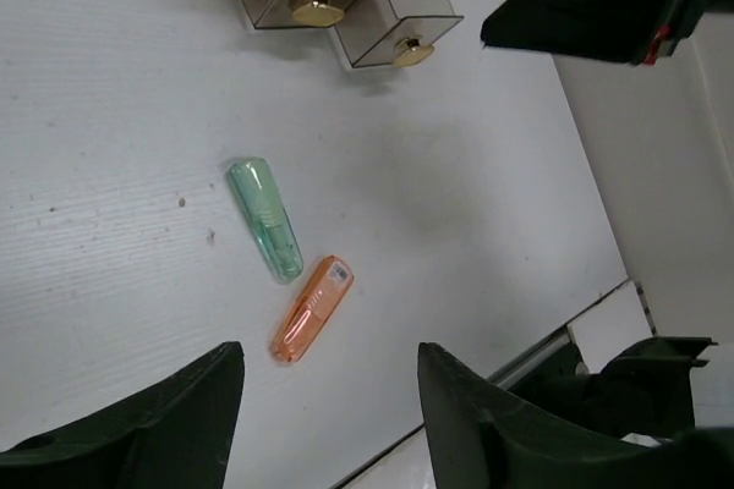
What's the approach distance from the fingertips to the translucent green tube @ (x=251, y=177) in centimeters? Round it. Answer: 18
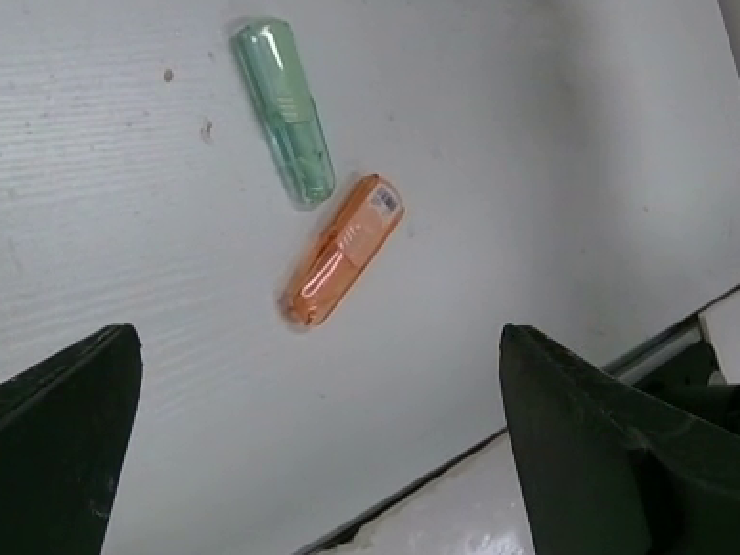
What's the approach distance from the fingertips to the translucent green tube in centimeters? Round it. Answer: 20
